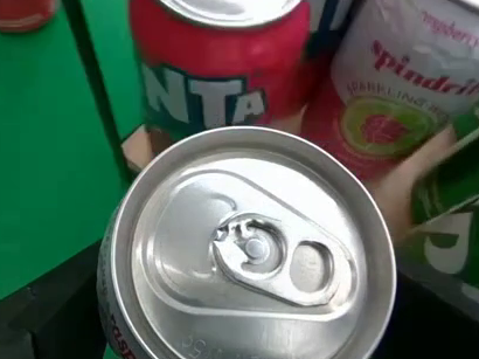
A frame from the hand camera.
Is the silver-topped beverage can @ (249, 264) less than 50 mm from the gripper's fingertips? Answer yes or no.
yes
